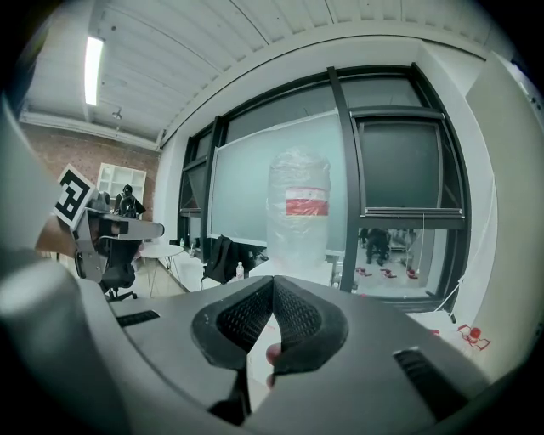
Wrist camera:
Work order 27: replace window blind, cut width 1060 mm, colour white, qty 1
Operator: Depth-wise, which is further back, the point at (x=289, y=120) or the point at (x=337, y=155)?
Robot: The point at (x=289, y=120)
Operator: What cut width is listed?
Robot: 1060 mm
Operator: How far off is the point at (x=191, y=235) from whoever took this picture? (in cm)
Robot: 200.7 centimeters
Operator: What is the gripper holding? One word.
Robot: Nothing
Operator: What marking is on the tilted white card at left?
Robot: It has a black and white square marker pattern, like a fiducial tag.
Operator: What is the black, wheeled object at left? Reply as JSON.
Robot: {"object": "office chair"}
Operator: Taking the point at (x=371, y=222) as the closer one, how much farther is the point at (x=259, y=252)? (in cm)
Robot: 57.9 centimeters
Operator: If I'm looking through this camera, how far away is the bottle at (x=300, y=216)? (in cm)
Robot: 42.9 centimeters
